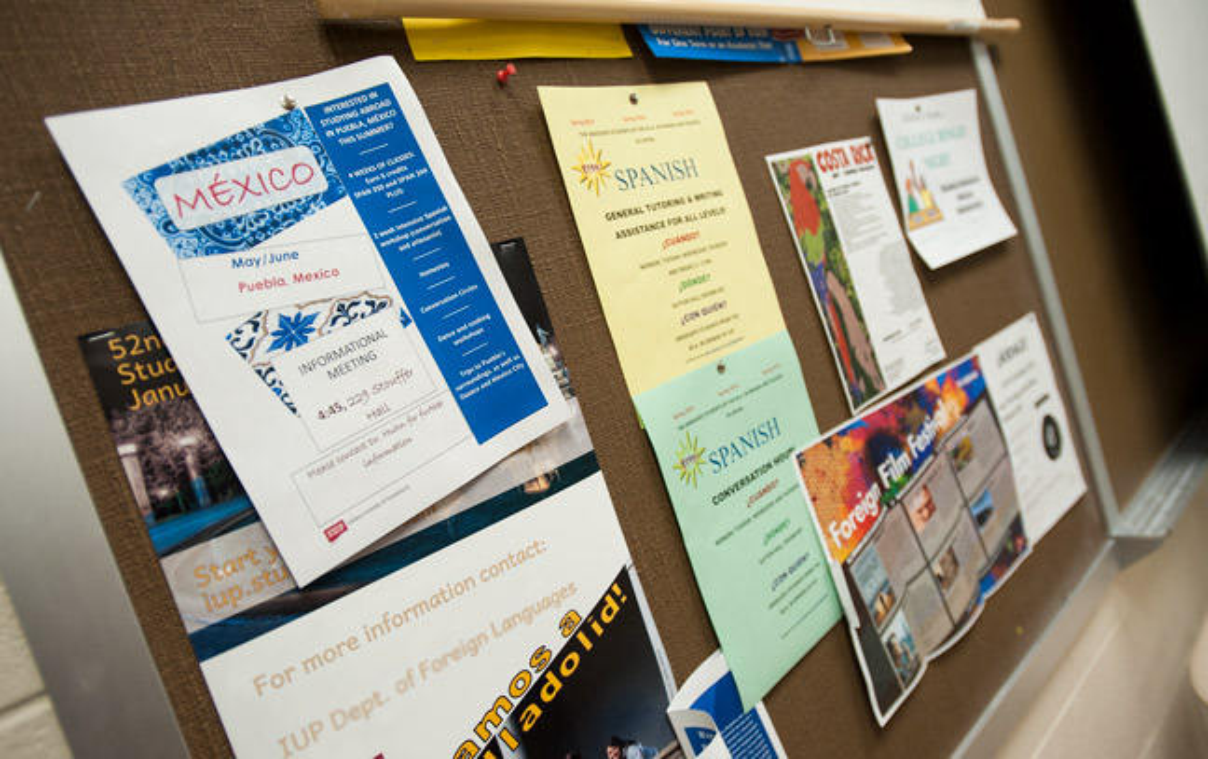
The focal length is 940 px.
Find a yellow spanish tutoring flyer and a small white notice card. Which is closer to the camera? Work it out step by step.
Yellow spanish tutoring flyer: pixel (662, 224), depth ≈ 79.0 cm
Small white notice card: pixel (942, 176), depth ≈ 115.4 cm
Comparison: 79.0 < 115.4
Answer: yellow spanish tutoring flyer
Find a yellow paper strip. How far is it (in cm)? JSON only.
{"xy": [513, 40], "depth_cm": 72.2}
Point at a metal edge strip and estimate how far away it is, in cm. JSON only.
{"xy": [1048, 286], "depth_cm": 132.5}
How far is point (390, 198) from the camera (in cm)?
63.5
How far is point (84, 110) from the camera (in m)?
0.539
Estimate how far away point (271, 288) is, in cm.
58.1
